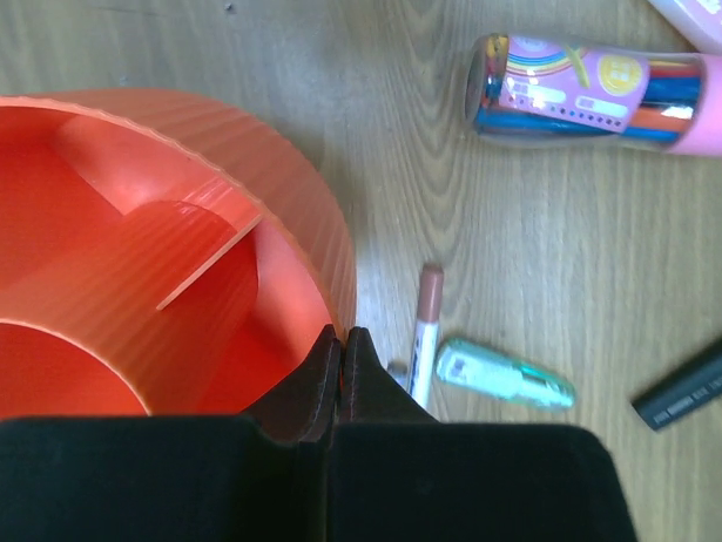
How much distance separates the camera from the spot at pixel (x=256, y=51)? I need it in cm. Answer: Estimated at 23.3 centimeters.
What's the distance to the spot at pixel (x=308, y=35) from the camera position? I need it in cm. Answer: About 23.0 centimeters.
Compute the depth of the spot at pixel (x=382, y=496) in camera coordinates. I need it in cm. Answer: It's about 3.0 centimeters away.
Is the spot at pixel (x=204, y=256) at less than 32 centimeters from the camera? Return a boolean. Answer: True
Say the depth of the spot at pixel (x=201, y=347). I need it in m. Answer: 0.135 meters or so.
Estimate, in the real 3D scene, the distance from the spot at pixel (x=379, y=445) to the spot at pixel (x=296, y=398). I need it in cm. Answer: Roughly 5.7 centimeters.
